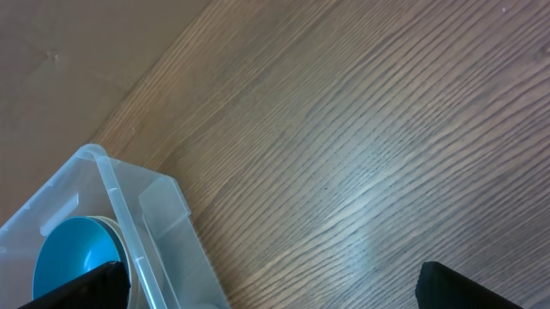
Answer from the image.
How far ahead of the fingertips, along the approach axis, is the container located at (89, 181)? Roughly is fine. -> about 11 inches
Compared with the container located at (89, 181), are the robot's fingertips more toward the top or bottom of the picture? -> bottom
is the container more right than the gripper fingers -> no
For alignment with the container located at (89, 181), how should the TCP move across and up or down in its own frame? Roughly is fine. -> 9 inches to the left / 4 inches down
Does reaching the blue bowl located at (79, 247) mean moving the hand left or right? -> left
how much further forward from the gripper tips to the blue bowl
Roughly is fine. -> about 11 inches
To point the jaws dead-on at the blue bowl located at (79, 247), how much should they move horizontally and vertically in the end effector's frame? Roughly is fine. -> 11 inches to the left / 8 inches down
